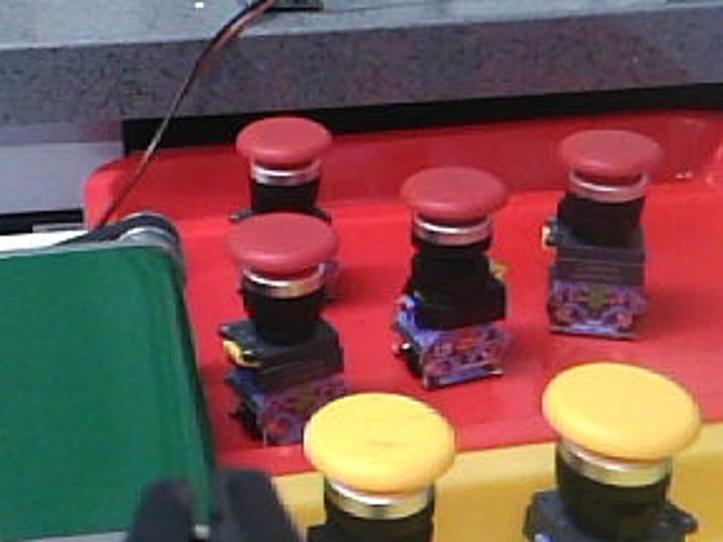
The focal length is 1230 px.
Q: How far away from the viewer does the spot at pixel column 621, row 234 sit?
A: 48.6cm
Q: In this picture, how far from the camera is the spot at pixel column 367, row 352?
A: 49.0cm
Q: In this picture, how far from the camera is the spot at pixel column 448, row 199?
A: 44.0cm
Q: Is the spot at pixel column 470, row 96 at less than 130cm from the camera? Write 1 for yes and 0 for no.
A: 1
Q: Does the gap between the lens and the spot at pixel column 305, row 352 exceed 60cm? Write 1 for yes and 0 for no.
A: 0
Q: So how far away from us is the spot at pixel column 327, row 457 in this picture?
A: 30.9cm
